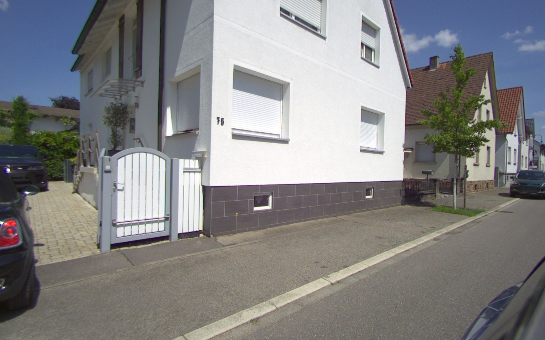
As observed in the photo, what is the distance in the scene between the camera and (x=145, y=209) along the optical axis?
4892mm

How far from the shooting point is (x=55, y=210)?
7137mm

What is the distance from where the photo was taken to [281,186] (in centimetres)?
666

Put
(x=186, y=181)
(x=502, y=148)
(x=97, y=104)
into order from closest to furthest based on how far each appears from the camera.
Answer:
(x=186, y=181), (x=97, y=104), (x=502, y=148)

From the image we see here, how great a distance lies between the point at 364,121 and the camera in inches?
377

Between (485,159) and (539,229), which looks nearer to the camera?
(539,229)

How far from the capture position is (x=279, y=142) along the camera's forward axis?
21.5 feet

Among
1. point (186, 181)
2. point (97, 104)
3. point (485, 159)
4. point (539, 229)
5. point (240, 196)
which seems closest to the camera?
point (186, 181)

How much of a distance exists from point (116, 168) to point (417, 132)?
20225 millimetres

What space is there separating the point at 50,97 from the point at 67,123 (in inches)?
1223

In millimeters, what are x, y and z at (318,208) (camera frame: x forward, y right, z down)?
(7549, 1321, 1076)

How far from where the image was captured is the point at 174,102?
7.04 m

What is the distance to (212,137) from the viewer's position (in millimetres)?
5382

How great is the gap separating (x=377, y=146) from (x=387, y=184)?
1392mm

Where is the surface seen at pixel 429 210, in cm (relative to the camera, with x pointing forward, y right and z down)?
(1009, 576, 150)

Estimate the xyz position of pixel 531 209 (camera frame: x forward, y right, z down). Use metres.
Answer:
(11.42, 10.65, 1.67)

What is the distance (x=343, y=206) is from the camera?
838 cm

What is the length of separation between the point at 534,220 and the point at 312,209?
24.0 ft

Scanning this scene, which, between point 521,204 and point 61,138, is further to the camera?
point 61,138

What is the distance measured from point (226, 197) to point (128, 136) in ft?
18.7

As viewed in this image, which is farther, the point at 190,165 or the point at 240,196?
the point at 240,196

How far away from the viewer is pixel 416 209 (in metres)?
10.1

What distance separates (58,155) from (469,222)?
61.5 feet
